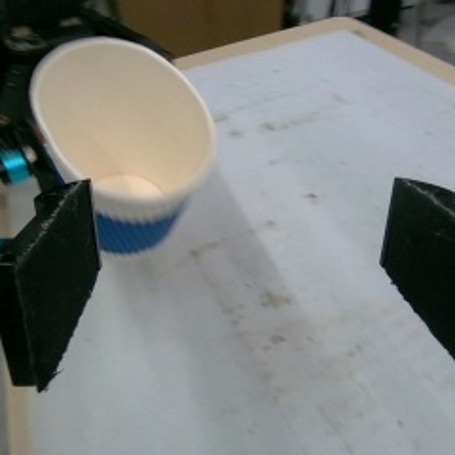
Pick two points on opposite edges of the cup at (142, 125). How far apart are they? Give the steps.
True size ≈ 6.9 cm
Opposite edges: (59, 173), (197, 94)
Size in the image = √((197 - 59)² + (173 - 94)²) = 159 px
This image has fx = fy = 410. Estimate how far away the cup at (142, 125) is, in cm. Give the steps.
Distance from the camera = focal length · true size / size in the image = 410 · 6.9 / 159 = 17.8 cm
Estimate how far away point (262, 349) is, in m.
0.267
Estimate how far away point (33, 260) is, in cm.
7.3
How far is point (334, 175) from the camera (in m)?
0.383
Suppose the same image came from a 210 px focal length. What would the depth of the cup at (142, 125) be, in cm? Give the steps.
Distance from the camera = focal length · true size / size in the image = 210 · 6.9 / 159 = 9.1 cm
